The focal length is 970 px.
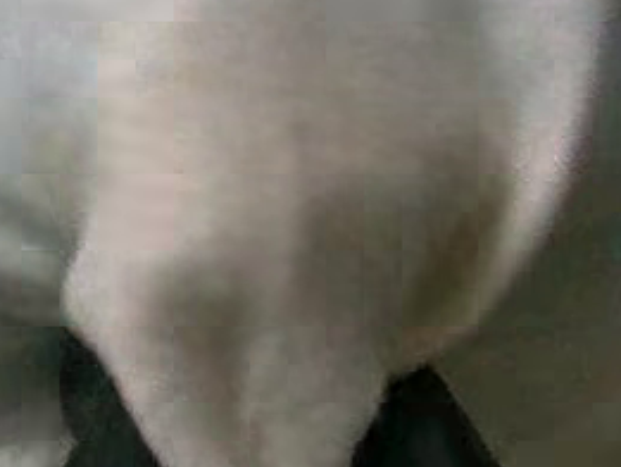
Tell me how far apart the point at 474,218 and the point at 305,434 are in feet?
0.067

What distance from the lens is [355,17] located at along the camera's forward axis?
70mm

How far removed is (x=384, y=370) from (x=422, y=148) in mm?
16

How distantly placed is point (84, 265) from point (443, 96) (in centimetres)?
2.9

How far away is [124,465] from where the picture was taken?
0.199ft

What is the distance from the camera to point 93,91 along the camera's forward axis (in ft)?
0.213

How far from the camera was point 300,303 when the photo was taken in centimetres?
6.3

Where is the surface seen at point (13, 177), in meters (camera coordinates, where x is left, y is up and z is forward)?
(0.022, 0.004, 0.070)

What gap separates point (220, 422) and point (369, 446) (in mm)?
11

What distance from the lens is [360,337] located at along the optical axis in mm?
65

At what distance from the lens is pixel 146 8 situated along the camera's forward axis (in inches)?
2.58

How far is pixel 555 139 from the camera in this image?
0.250 feet

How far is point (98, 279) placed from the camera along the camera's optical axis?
6.1cm

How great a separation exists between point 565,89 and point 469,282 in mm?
18

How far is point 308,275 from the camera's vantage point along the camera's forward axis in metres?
0.063

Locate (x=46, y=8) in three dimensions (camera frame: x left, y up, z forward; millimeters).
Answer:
(19, 16, 67)

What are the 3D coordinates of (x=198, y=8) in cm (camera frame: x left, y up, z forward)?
(0.8, 1.5, 6.5)
